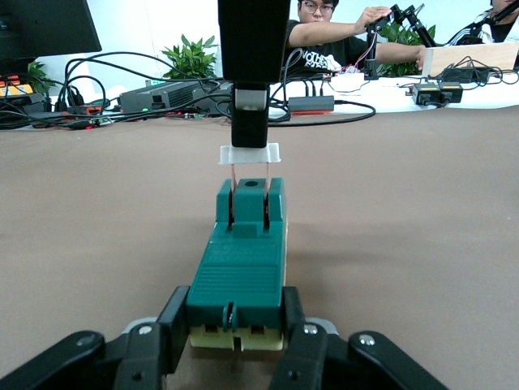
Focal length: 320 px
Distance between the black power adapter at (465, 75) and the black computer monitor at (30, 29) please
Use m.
1.152 meters
